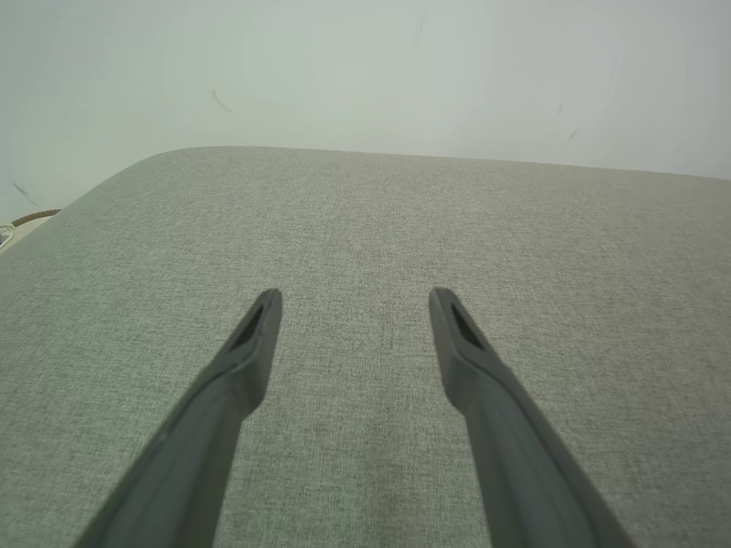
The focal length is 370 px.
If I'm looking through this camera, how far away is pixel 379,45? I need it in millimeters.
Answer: 524 mm
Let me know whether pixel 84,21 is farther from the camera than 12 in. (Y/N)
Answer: Y
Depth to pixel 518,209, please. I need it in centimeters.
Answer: 31.3 cm
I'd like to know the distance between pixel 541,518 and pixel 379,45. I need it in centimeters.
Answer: 59.4 cm
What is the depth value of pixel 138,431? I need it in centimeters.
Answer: 16.8 cm
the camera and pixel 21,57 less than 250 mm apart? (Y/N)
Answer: N
